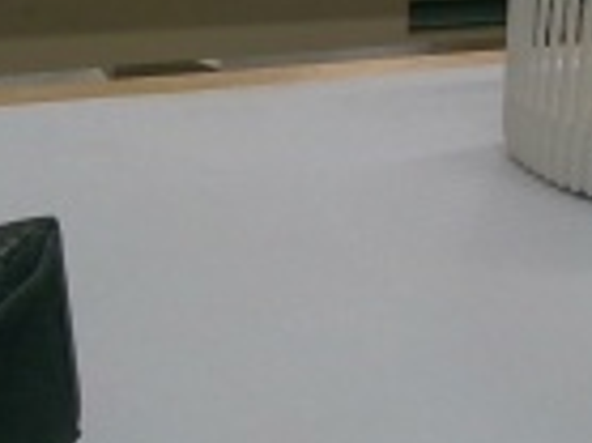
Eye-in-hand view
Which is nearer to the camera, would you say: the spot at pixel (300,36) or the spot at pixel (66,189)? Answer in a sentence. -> Of the spot at pixel (300,36) and the spot at pixel (66,189), the shallower in depth is the spot at pixel (66,189).
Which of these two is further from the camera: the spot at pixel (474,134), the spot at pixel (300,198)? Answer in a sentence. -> Between the spot at pixel (474,134) and the spot at pixel (300,198), the more distant from the lens is the spot at pixel (474,134).
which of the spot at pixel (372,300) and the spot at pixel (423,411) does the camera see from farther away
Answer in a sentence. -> Ranking the spot at pixel (372,300) and the spot at pixel (423,411) by depth, the farther comes out as the spot at pixel (372,300).
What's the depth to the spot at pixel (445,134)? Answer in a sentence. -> The range from the camera to the spot at pixel (445,134) is 43.6cm.
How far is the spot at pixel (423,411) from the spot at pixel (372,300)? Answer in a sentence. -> The real-world distance between the spot at pixel (423,411) and the spot at pixel (372,300) is approximately 5.8cm.
